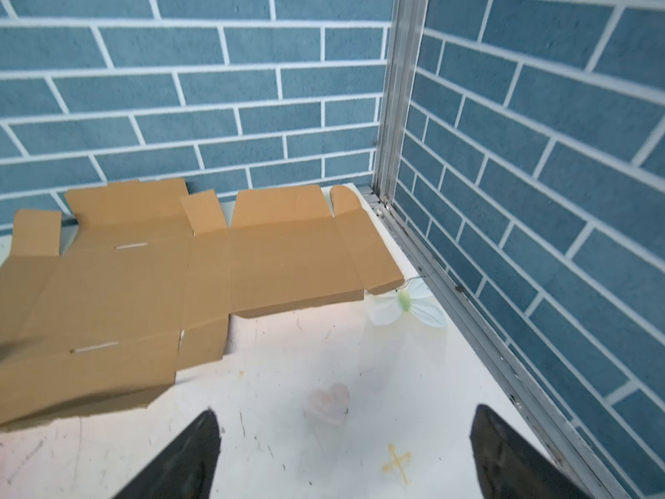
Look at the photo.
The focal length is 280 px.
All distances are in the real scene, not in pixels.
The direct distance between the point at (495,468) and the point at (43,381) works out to 358 mm.
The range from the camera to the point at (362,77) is 434 mm.
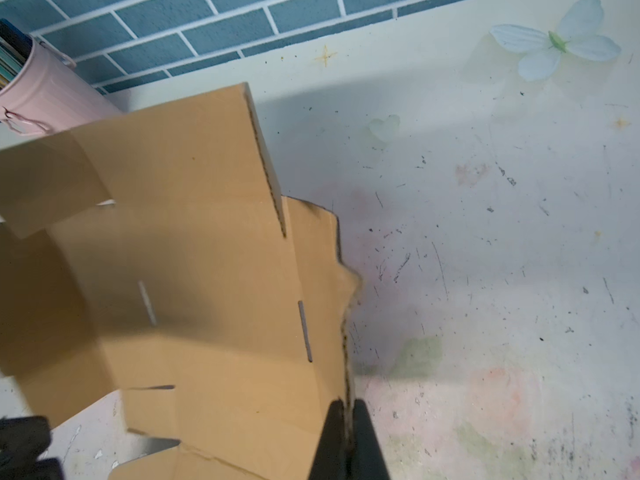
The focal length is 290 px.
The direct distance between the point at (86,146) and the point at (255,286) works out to 140 mm.
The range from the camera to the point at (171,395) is 265 mm.
